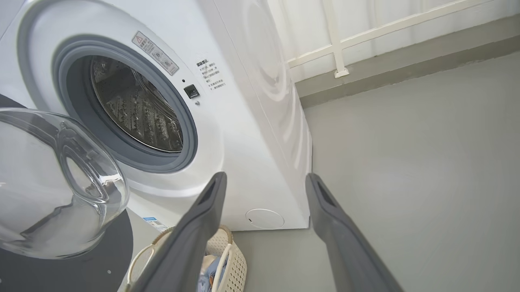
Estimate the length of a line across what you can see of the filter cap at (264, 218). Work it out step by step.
True span ≈ 10.3 cm
Edges: (246, 217), (284, 221)
Span in the image = √((284 - 246)² + (221 - 217)²) = 38 px
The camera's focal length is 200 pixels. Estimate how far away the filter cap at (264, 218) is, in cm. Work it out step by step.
Distance = focal length · true span / span in the image = 200 · 10.3 / 38 = 54.2 cm
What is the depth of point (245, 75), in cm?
33.8
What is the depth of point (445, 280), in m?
0.340
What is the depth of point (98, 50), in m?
0.326
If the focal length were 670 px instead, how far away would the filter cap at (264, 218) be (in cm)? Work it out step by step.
Distance = focal length · true span / span in the image = 670 · 10.3 / 38 = 181.6 cm
